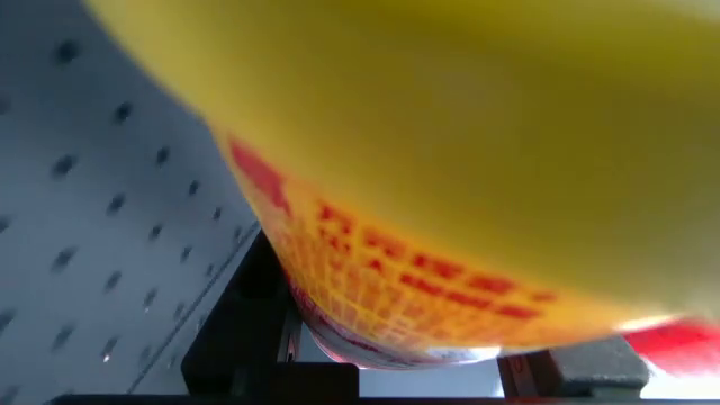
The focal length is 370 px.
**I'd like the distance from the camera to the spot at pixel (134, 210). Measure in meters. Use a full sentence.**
From where the picture was taken, the spot at pixel (134, 210) is about 0.145 m away.

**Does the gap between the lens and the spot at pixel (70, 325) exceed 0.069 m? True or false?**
true

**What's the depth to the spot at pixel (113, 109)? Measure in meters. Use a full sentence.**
The camera sees the spot at pixel (113, 109) at a depth of 0.122 m.

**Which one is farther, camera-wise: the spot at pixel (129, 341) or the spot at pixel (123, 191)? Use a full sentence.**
Of the spot at pixel (129, 341) and the spot at pixel (123, 191), the more distant from the viewpoint is the spot at pixel (129, 341).

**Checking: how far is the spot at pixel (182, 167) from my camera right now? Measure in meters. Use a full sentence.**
The estimated depth of the spot at pixel (182, 167) from the camera is 0.159 m.

